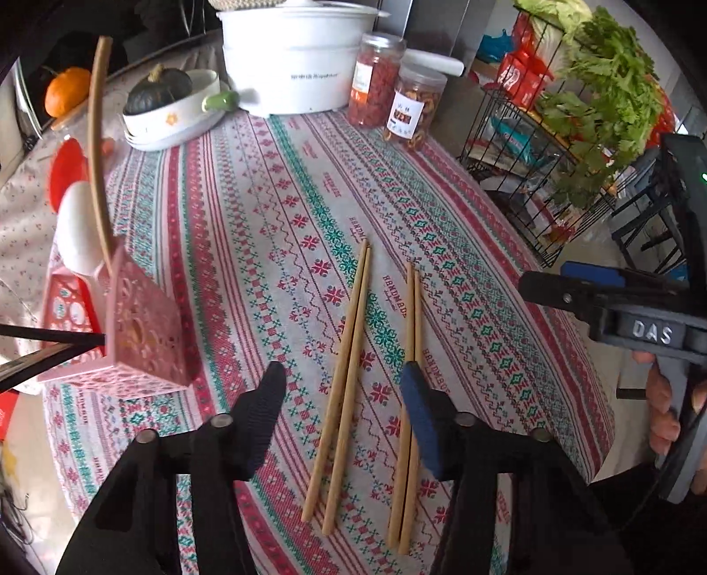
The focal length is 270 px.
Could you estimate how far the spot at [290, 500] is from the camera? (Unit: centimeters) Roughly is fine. 15
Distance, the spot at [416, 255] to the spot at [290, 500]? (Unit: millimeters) 241
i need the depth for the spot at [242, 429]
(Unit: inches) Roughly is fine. 3
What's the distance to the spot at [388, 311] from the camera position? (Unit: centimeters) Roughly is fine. 23
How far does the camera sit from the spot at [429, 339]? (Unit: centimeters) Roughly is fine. 22
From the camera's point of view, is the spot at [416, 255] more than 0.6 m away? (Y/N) N
